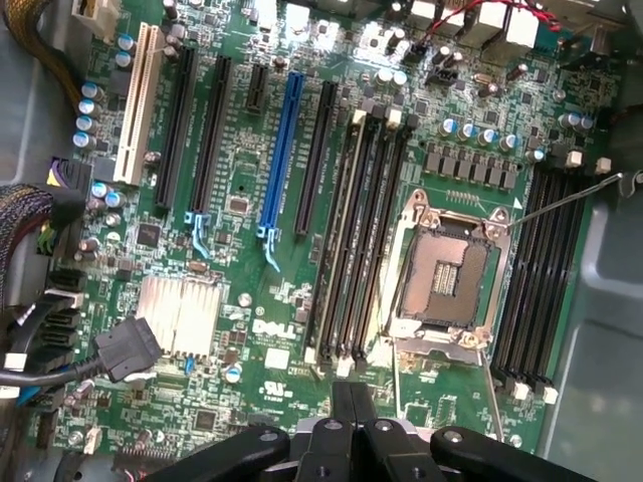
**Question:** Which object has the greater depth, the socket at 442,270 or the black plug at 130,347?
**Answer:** The socket.

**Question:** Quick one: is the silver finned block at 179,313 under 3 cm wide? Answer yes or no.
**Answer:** No.

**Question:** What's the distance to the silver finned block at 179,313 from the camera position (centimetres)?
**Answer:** 22.7 cm.

